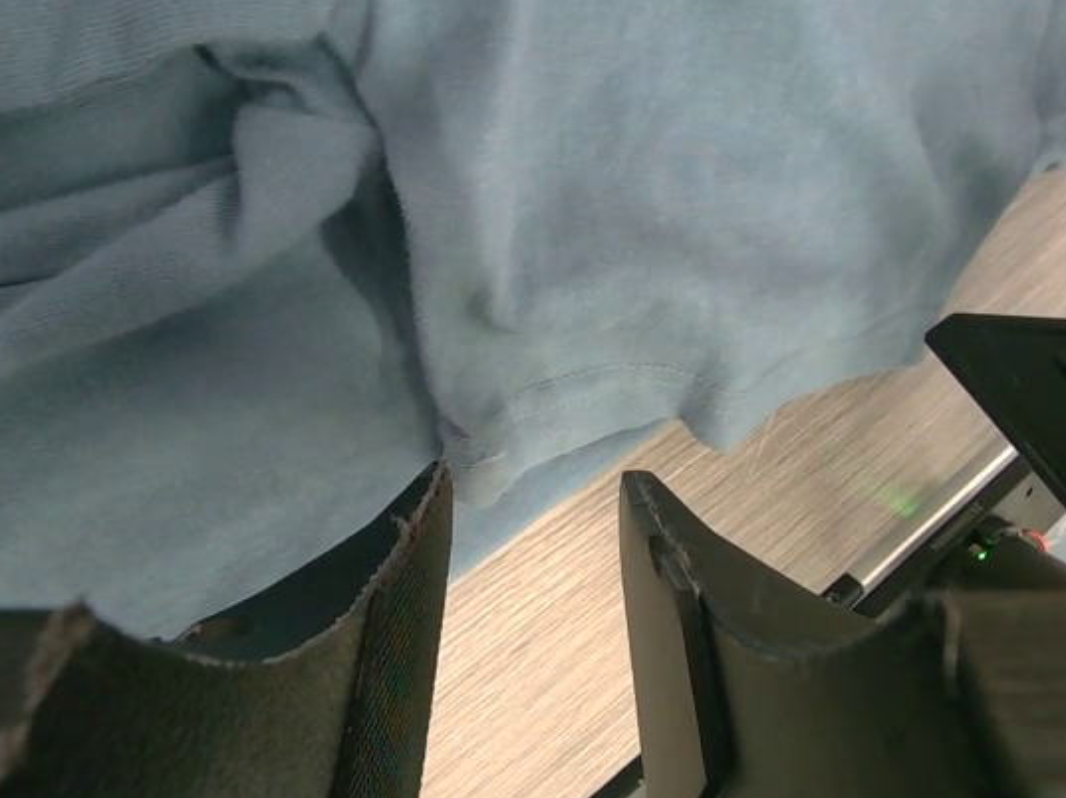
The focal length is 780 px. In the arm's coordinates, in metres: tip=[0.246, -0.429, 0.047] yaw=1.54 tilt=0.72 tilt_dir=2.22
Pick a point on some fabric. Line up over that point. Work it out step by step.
Fabric: at (320, 197)
Spot straight below the gripper: (501, 445)
Offset right in the image: about -0.033 m
Offset up in the image: about 0.056 m
Image right, in the arm's axes = (cos(yaw), sin(yaw)) = (cos(1.54), sin(1.54)) = (0.031, 1.000)
Image up, in the arm's axes = (-sin(yaw), cos(yaw)) = (-1.000, 0.031)
Move = offset right * image right + offset up * image up = -0.033 * (0.031, 1.000) + 0.056 * (-1.000, 0.031) = (-0.057, -0.031) m
Goal = tip + move = (0.246, -0.429) + (-0.057, -0.031) = (0.189, -0.460) m
Length of the move = sqrt((-0.057)^2 + (-0.031)^2) = 0.065 m
Lined up before moving (within 0.02 m)? 0.065 >= 0.02, so no
